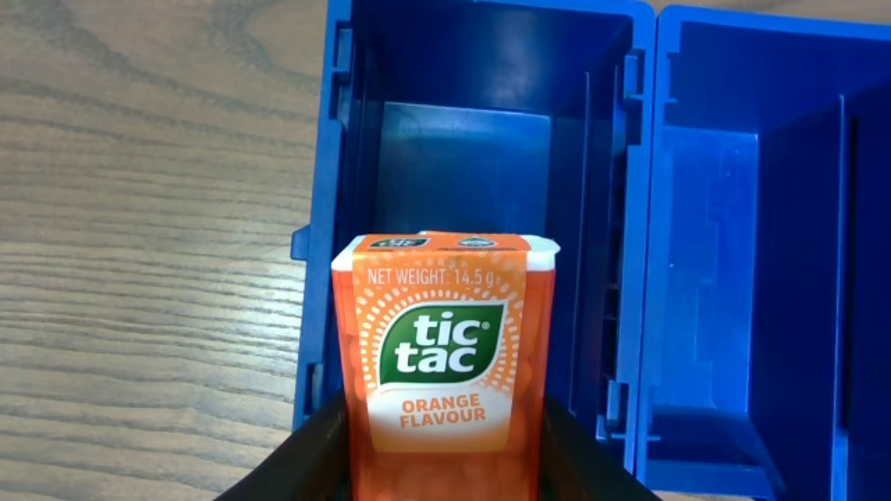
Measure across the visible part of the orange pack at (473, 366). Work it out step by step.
Actual span ≈ 3.2 cm
Edge pixels: (343, 366), (545, 366)
Span in the image = 545 - 343 = 202 px
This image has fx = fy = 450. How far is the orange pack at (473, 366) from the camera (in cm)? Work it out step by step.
Distance = focal length × actual span / span in the image = 450 × 3.2 / 202 = 7.1 cm
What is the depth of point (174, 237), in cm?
20.9
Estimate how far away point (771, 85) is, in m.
0.168
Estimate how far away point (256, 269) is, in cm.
20.9
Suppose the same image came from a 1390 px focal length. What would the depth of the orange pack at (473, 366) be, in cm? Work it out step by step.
Distance = focal length × actual span / span in the image = 1390 × 3.2 / 202 = 22.0 cm
